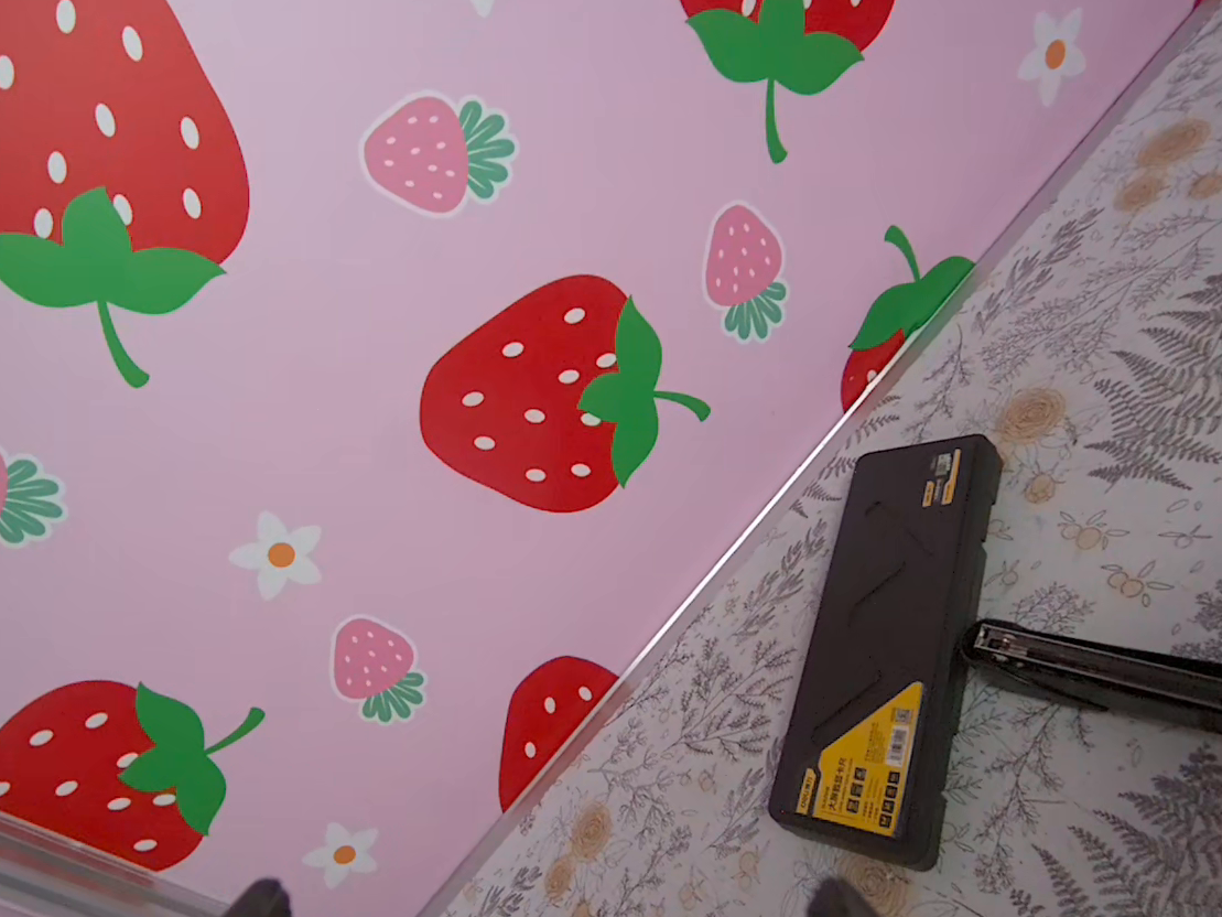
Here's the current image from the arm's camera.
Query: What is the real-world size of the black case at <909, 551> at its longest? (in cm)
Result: 24.5 centimeters.
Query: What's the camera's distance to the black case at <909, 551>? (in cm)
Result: 45.9 centimeters.
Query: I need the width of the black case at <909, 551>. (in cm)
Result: 8.6 centimeters.
